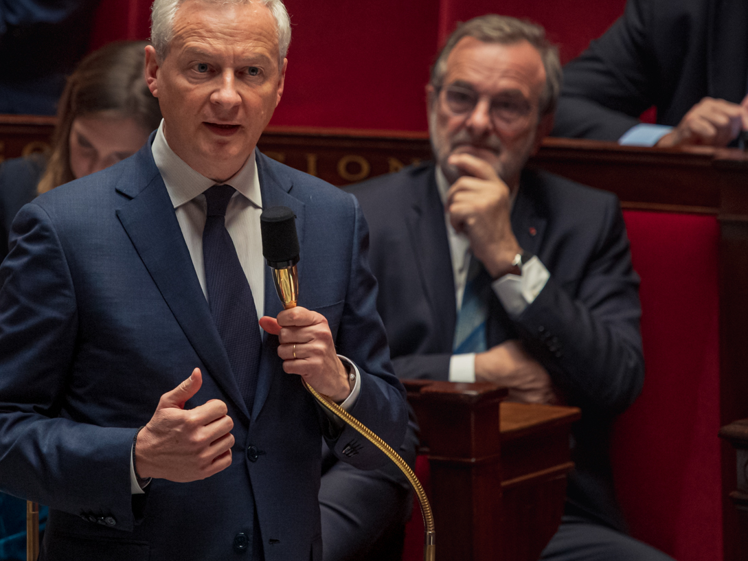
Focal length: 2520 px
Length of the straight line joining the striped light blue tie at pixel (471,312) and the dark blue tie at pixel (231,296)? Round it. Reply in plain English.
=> The 3D distance between the striped light blue tie at pixel (471,312) and the dark blue tie at pixel (231,296) comes to 112 cm.
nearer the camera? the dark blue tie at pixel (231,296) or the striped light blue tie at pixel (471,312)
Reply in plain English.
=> From the camera's viewpoint, the closer of the dark blue tie at pixel (231,296) and the striped light blue tie at pixel (471,312) is the dark blue tie.
